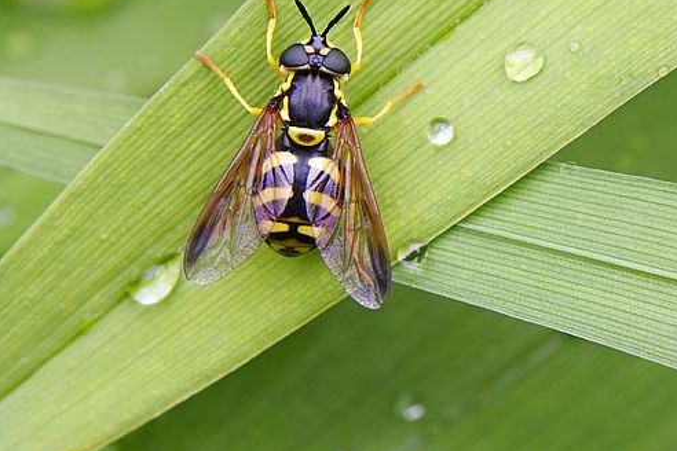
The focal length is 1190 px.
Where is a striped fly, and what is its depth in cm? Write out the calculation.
Position in the image: (300, 172)
Edges: (289, 255), (300, 2)
Size in the image = √((300 − 289)² + (255 − 2)²) = 253 px
True size ≈ 1.3 cm
Depth = focal length × true size ÷ size in the image = 1190 × 1.3 ÷ 253 = 6.1 cm
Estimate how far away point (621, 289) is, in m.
0.059
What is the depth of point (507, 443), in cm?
6.9
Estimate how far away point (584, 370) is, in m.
0.069
